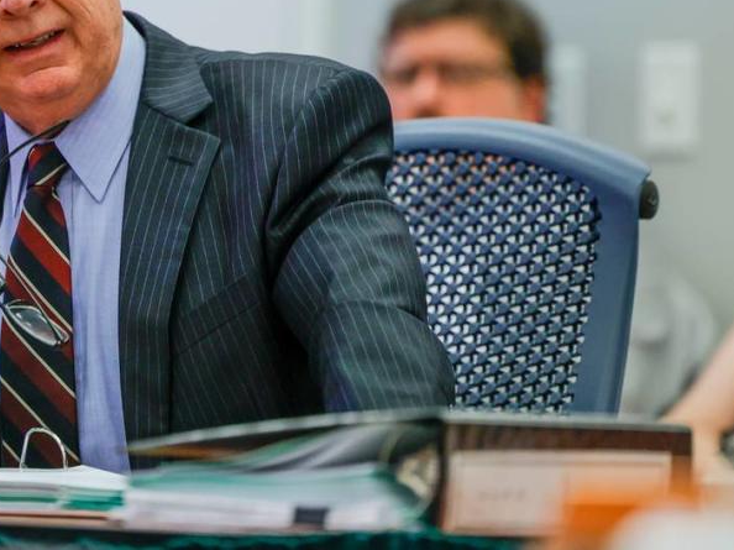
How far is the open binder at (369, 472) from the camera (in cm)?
300.4
